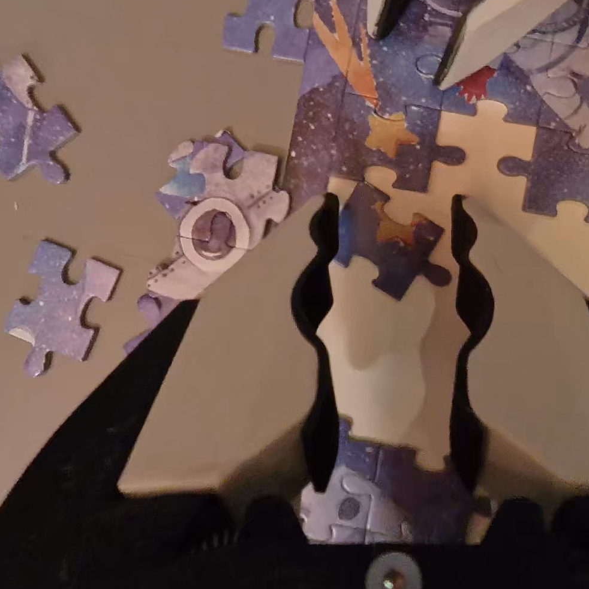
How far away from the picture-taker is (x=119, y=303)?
0.17 m

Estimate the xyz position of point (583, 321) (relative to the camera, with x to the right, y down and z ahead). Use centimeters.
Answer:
(5.4, 0.5, 8.1)

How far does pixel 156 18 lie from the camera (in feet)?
0.54

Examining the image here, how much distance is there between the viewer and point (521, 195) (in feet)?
0.46

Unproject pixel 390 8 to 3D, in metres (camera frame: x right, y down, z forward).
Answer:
(0.028, -0.082, 0.130)

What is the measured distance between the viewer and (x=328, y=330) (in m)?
0.16

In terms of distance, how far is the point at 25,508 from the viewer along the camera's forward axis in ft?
0.24

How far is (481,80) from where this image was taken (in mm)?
140

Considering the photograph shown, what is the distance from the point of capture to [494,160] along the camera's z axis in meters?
0.14

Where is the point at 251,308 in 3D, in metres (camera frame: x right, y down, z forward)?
(-0.007, 0.002, 0.098)

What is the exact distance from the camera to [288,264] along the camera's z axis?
10.7 centimetres

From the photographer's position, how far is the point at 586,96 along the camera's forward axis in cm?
13.3
